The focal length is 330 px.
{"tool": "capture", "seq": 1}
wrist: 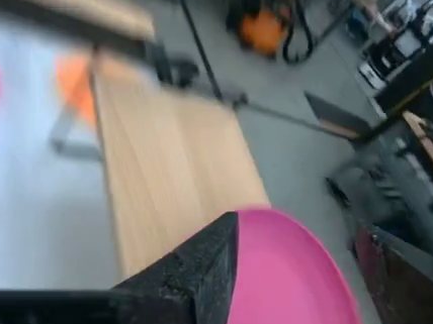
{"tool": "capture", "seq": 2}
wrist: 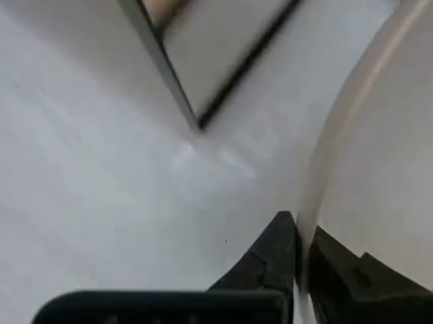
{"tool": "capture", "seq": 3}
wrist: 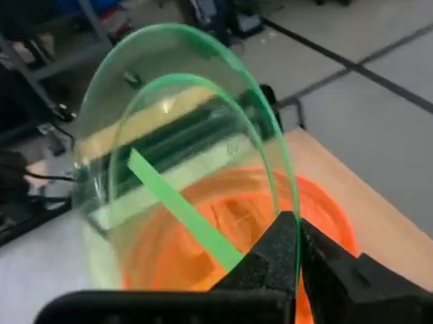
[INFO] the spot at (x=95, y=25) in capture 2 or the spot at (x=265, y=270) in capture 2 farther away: The spot at (x=95, y=25) in capture 2.
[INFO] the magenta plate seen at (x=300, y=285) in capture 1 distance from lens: 30.4 cm.
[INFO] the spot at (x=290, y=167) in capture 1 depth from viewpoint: 240.0 cm.
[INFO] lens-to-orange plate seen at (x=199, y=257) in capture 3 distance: 16.8 cm.
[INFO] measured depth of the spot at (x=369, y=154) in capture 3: 143.3 cm.
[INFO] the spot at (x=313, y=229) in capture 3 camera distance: 8.8 cm.
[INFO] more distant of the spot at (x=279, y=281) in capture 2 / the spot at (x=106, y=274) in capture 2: The spot at (x=106, y=274) in capture 2.
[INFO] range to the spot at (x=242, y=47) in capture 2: 25.4 cm.
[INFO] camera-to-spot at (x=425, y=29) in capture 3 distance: 199.9 cm.
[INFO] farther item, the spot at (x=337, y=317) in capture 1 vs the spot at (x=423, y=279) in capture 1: The spot at (x=337, y=317) in capture 1.
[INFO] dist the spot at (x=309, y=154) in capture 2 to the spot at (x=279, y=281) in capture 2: 19.0 cm.
